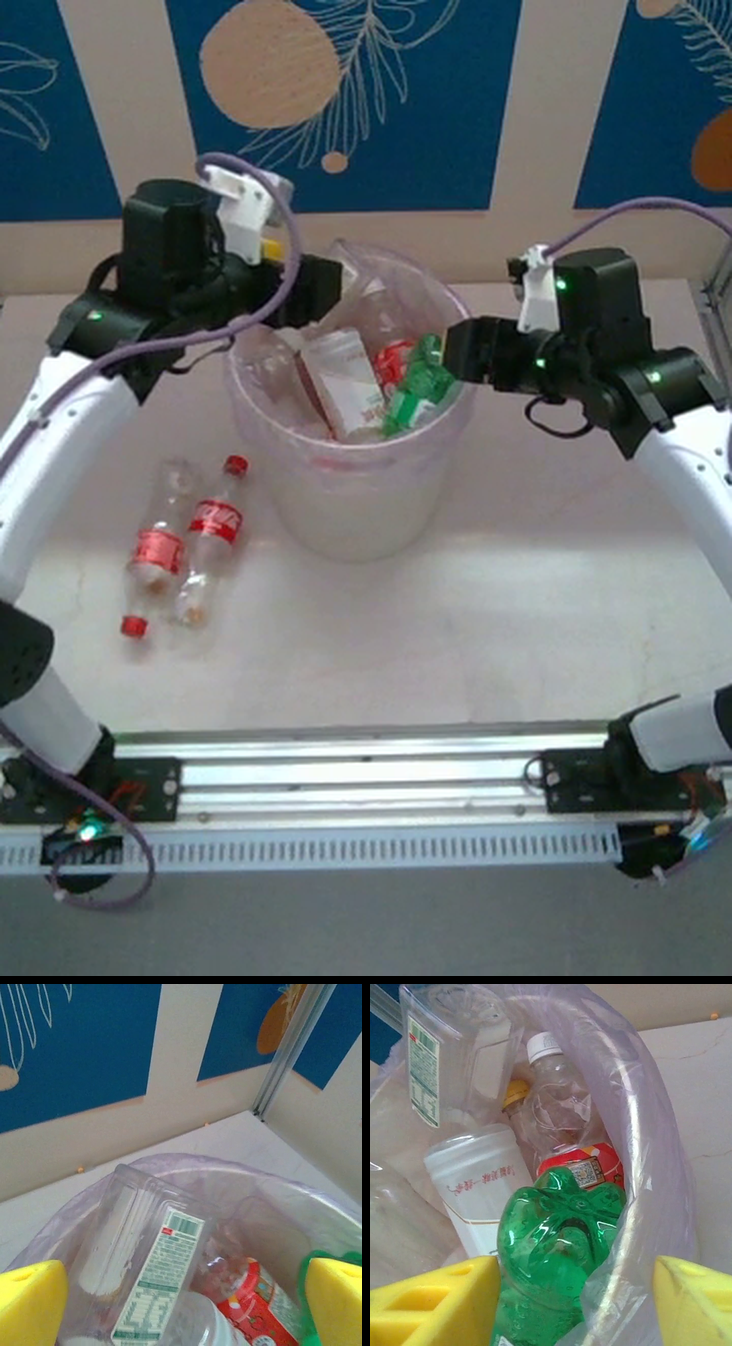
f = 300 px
> How much do the fingers need to go left or right to get in line with the green dimpled plastic bottle seen at x=559, y=1240 (cm)? Answer in JSON. Use signs: + is right.
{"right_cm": -0.7}
> Along the viewing direction, how far away is the green dimpled plastic bottle seen at x=559, y=1240 (cm)? Answer in JSON.
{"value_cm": 11.6}
